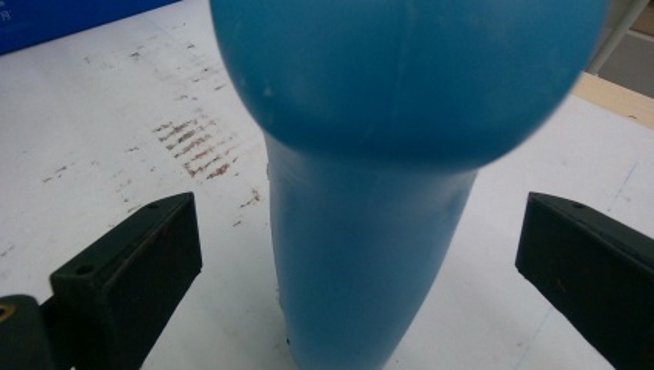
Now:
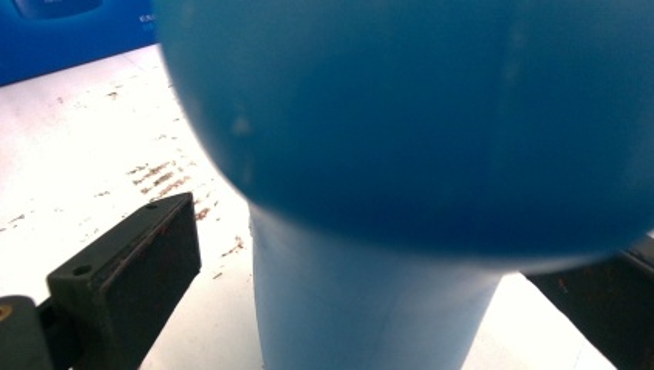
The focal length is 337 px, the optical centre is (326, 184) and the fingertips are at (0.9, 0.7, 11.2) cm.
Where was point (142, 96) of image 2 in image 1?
[163, 57]
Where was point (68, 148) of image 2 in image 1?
[98, 107]
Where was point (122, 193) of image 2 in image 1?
[150, 149]
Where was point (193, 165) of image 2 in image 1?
[213, 124]
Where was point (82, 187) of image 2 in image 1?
[113, 142]
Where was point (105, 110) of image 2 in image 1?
[130, 70]
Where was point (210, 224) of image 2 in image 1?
[229, 179]
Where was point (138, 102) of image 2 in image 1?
[159, 63]
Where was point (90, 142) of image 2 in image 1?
[117, 101]
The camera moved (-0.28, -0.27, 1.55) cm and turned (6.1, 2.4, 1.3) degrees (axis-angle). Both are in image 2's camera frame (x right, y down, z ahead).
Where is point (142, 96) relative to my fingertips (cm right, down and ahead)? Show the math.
In image 1: (163, 57)
Lens distortion: small
Without the rotation = (163, 57) rotated by (-6.1, -2.4, -1.3) degrees = (149, 98)
Parallax in x = 149 - 142 = 7 px, too small to triangulate
Estimated depth ≈ 29.6 cm
Right of the camera ≈ -16.3 cm
Down from the camera ≈ -7.8 cm
Offset = (right, down, depth) - fingertips = (-16.3, -7.8, 29.6) - (0.9, 0.7, 11.2) = (-17.2, -8.5, 18.4) cm
Between the fingers? no
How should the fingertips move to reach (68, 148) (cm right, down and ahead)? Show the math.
In image 1: (98, 107)
Lens distortion: small
Without the rotation = (98, 107) rotated by (-6.1, -2.4, -1.3) degrees = (80, 148)
Parallax in x = 80 - 68 = 12 px
Pixels from centre = 80 - 326 = -246 px
Depth = (focal length * move right - pixels from centre * move ahead) / parallax = (337 * (-0.28) - (-246) * 1.55) / 12 = (-94.36 - (-381.3)) / 12 = 286.94 / 12 = 23.9 cm
Right of the camera ≈ -18.5 cm
Down from the camera ≈ -2.6 cm
Offset = (right, down, depth) - fingertips = (-18.5, -2.6, 23.9) - (0.9, 0.7, 11.2) = (-19.4, -3.3, 12.7) cm
Between the fingers? no
